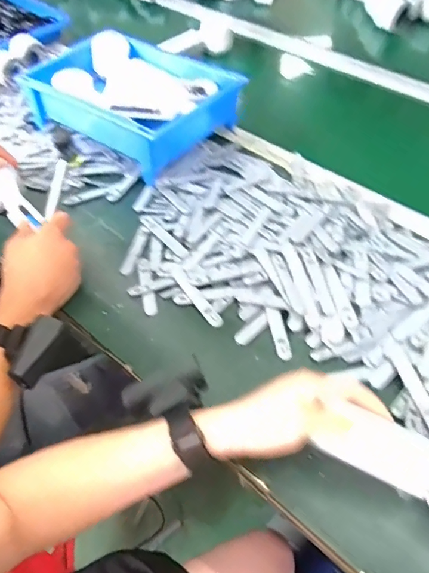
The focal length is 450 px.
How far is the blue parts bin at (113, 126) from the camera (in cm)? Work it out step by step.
Edges: (24, 73), (209, 135)
Real span ≈ 31.7 cm
Span in pixels = √((209 - 24)² + (135 - 73)²) = 195 px
Distance from the camera = focal length × real span / span in pixels = 450 × 31.7 / 195 = 73.2 cm
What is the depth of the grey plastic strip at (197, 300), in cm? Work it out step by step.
Edges: (172, 267), (220, 327)
Real span ≈ 9.1 cm
Span in pixels = √((220 - 172)² + (327 - 267)²) = 77 px
Distance from the camera = focal length × real span / span in pixels = 450 × 9.1 / 77 = 53.2 cm
